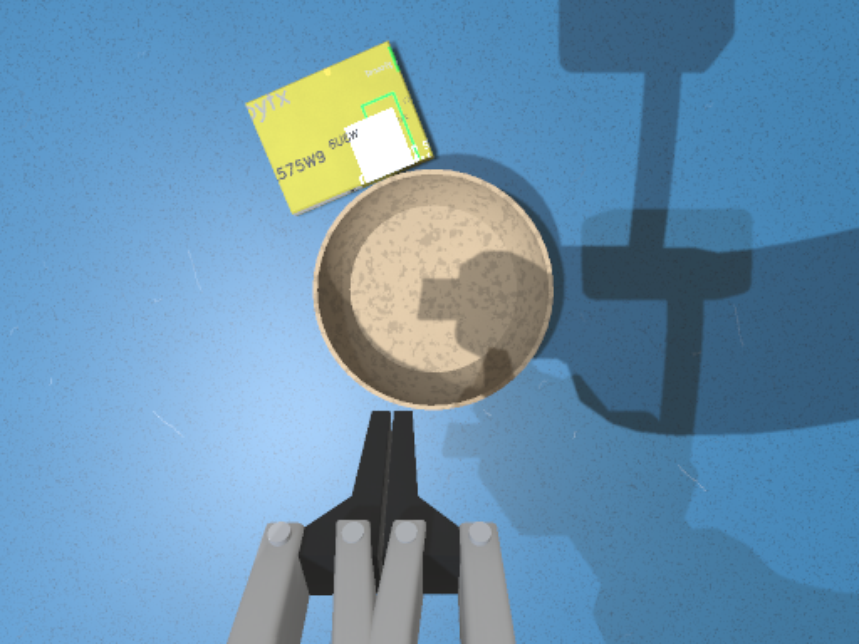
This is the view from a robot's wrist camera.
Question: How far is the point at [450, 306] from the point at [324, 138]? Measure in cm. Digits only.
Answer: 10

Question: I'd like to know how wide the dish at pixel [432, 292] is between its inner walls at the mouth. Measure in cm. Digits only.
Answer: 10

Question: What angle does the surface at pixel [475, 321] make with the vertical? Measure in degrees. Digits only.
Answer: 90

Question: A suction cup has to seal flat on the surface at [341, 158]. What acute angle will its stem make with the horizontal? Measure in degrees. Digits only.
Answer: 90

